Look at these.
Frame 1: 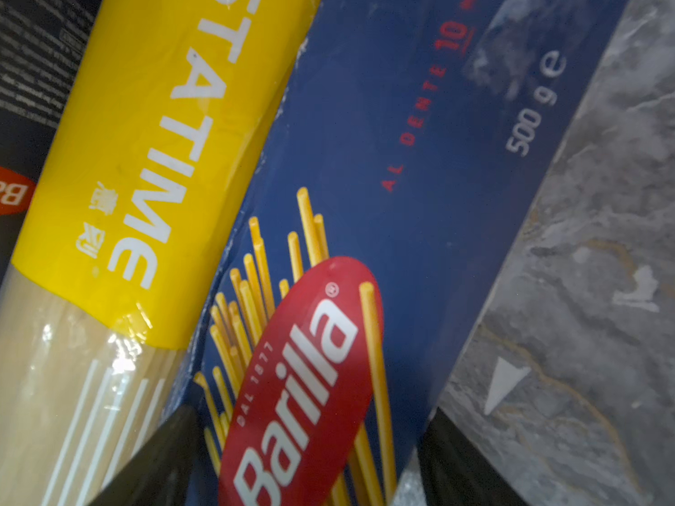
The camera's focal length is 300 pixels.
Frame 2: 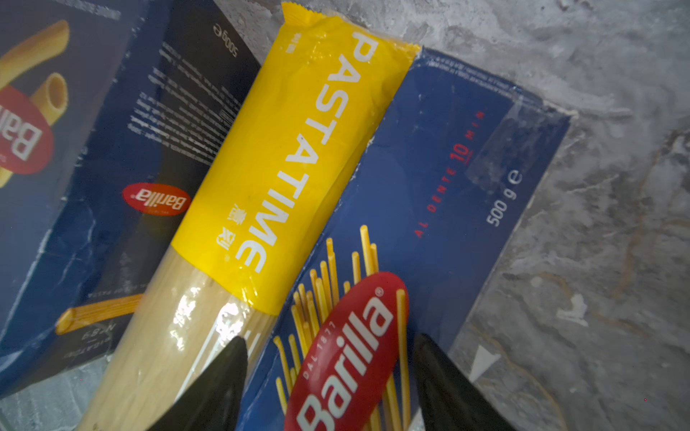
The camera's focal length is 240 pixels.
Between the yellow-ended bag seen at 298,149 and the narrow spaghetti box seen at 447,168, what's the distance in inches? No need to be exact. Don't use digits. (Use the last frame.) three inches
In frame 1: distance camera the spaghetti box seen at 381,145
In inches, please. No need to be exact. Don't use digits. three inches
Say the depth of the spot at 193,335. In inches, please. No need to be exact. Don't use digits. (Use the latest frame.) five inches
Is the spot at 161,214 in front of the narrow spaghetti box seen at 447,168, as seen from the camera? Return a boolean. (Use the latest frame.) false
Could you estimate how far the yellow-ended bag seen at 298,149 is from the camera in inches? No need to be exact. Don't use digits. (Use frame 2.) five inches
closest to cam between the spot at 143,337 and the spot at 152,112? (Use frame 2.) the spot at 152,112
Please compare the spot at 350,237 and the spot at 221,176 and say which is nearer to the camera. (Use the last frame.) the spot at 350,237
